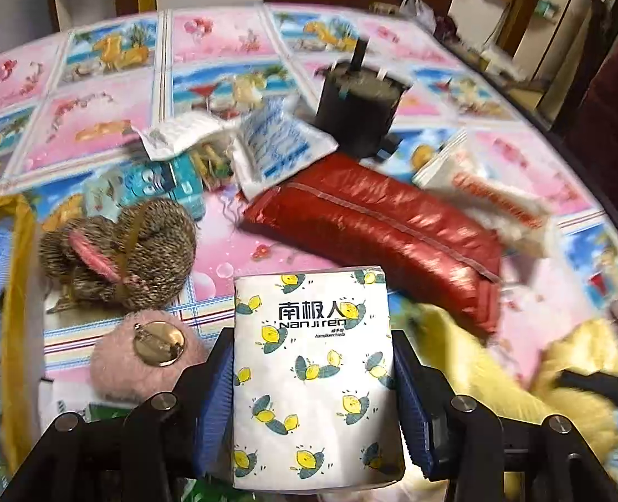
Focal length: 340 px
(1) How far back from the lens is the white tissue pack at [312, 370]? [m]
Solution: 0.103
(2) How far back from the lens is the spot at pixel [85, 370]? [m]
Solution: 0.139
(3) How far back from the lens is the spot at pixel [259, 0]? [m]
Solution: 1.218
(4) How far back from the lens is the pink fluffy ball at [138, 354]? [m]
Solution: 0.125
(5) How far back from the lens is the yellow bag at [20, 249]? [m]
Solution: 0.131
